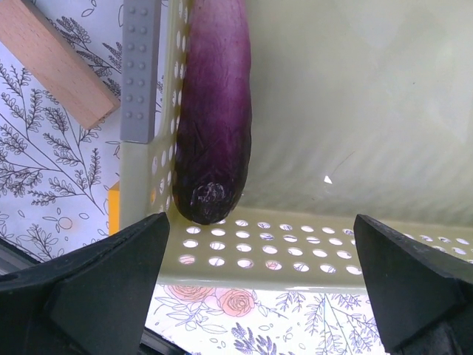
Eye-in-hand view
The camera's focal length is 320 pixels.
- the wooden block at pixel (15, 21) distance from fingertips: 17.1 cm
